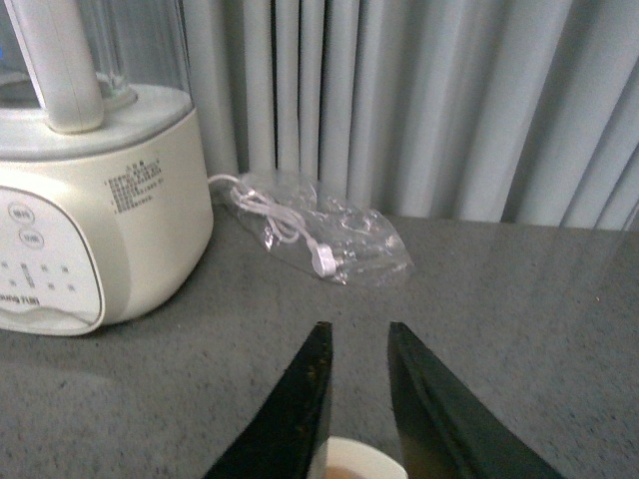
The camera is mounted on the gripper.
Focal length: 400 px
Input: Give a pixel on a pleated grey curtain, and its distance along the optical axis in mm.
Output: (x=419, y=99), 494 millimeters
Input: What depth does the camera see the spot at pixel (x=72, y=455) at?
Output: ~260 millimeters.
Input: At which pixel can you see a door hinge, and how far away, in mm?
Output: I can't spot any door hinge.
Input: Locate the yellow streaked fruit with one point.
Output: There isn't a yellow streaked fruit in this view.
